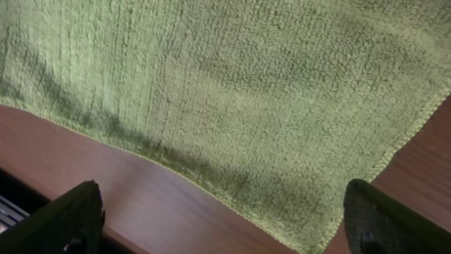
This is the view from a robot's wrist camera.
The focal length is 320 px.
The off-center distance of the green cloth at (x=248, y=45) from the gripper centerline is 16 millimetres right.
The up/down offset of the green cloth from the tool axis, in the end effector's frame, is 19 millimetres up.
For the fingertips to be even with the green cloth, the arm must advance 100 millimetres.
